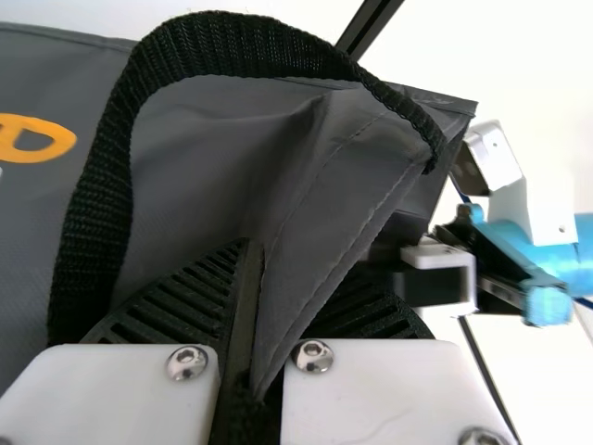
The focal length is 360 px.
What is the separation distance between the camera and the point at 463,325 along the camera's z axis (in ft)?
1.60

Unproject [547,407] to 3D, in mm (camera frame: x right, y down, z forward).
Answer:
(351, 267, 501)

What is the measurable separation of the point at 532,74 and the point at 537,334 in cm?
39.9

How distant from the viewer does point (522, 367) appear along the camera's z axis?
20.11 inches

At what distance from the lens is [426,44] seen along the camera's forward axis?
1.370 feet

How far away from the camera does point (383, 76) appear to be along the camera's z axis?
440 mm

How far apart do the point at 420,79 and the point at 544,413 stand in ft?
1.59

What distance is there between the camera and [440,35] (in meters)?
0.41

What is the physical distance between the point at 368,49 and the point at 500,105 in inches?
12.23

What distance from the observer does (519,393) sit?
0.49 m

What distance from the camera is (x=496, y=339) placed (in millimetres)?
507

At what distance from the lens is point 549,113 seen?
1.985ft

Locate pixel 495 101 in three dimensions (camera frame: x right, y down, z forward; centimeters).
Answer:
(31.6, -18.3, 57.0)

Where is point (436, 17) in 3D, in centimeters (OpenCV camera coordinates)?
(15.0, -21.3, 38.2)

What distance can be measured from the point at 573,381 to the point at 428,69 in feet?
1.71

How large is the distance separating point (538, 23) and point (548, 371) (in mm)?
485

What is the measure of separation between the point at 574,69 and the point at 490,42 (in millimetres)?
196

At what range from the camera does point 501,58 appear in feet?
1.60
